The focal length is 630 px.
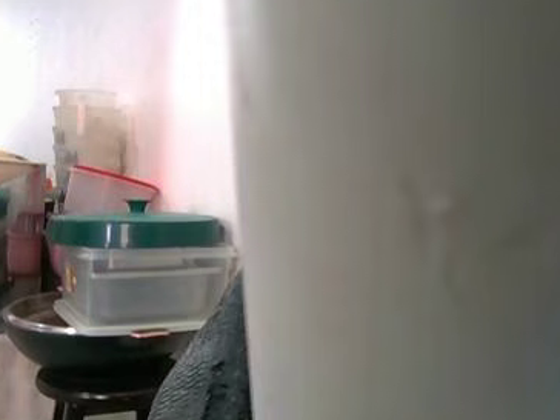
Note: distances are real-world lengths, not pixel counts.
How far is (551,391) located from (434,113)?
0.027 meters

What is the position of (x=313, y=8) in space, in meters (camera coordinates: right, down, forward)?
(0.003, -0.018, 0.055)

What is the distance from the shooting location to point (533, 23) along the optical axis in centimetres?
4.9

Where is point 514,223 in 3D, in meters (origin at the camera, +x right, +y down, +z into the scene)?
(0.020, 0.001, 0.052)

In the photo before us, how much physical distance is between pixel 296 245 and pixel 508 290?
2.0cm

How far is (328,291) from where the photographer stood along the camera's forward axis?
58 mm

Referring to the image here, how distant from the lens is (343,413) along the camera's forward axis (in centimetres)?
5.8

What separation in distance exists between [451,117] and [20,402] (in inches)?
54.43

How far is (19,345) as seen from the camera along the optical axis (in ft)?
3.646

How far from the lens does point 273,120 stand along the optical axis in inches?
2.30

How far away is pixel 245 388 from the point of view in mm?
67

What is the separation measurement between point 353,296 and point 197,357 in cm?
3.0

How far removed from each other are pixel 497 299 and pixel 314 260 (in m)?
0.017

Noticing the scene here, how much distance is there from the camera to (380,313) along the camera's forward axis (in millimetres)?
56

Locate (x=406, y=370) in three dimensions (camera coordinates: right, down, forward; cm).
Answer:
(1.1, 1.4, 5.5)

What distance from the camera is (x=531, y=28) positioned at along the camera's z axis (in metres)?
0.049

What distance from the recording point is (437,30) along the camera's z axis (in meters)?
0.051
